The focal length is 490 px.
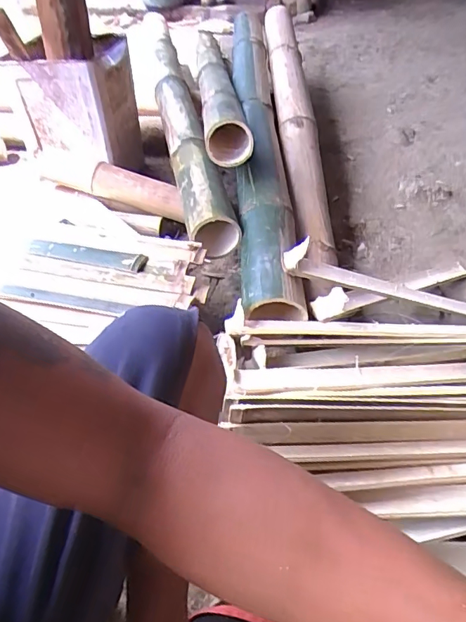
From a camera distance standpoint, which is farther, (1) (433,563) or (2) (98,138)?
(2) (98,138)

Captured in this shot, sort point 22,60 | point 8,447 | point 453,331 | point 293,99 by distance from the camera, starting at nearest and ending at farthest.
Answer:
point 8,447 < point 453,331 < point 22,60 < point 293,99

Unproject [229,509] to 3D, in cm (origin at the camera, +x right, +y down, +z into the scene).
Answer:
(-0.2, 10.1, 25.1)

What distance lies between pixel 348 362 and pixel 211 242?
0.362 meters

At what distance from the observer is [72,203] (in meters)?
1.230

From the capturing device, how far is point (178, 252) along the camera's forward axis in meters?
0.911

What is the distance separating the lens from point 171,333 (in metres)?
0.429

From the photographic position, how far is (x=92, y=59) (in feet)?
3.898

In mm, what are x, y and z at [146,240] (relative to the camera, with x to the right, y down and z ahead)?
(-167, -137, 952)

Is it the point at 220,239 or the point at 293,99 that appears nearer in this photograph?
the point at 220,239

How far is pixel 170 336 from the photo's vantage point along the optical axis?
428 mm

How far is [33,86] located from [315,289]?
2.898 feet

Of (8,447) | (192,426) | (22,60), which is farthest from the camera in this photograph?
(22,60)

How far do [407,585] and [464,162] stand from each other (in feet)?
4.999

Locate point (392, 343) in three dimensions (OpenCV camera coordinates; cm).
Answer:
(26.9, 5.4, 82.9)

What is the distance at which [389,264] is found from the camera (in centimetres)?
111.7

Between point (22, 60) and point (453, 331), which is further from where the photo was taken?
point (22, 60)

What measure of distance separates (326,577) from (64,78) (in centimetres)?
123.4

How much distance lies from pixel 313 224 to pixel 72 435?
2.849 feet

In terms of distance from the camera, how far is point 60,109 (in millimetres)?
1217

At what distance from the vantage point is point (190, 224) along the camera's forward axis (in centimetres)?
95.0

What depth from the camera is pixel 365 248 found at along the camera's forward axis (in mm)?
1146

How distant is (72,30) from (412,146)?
3.377 ft
